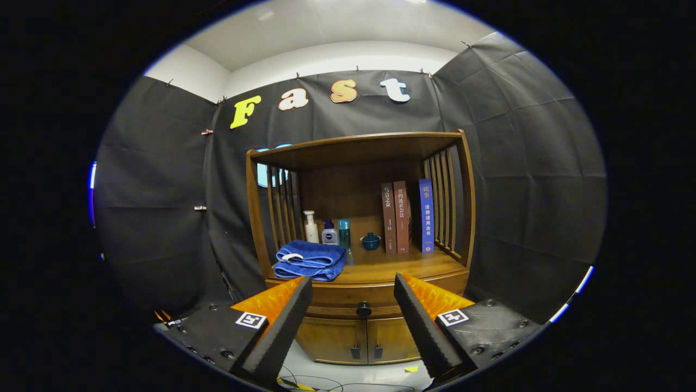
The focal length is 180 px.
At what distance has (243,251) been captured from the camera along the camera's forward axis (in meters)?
1.121

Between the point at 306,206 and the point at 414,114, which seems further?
the point at 414,114

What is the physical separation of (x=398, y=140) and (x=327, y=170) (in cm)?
40.5

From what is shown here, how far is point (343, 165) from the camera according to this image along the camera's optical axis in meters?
0.714

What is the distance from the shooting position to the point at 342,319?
1.189 feet

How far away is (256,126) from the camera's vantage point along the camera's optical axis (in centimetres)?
108.5

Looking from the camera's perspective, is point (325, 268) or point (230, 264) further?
point (230, 264)

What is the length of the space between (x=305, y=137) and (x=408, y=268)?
1092 millimetres

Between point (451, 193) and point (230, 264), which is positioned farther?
point (230, 264)

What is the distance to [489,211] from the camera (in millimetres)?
811

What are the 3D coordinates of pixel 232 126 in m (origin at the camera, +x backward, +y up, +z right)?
(-1.063, 0.708, -0.958)

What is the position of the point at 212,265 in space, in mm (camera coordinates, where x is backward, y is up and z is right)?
(-1003, -565, -1107)

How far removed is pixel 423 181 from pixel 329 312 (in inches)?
20.49

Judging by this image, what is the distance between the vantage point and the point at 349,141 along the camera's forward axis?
39.1cm

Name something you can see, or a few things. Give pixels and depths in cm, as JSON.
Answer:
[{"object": "folded blue towel", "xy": [311, 259], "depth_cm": 44.5}, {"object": "drawer knob", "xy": [364, 310], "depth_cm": 33.0}]

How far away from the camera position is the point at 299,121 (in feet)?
3.644

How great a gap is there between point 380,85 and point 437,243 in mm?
1366

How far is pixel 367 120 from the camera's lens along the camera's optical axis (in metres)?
1.117
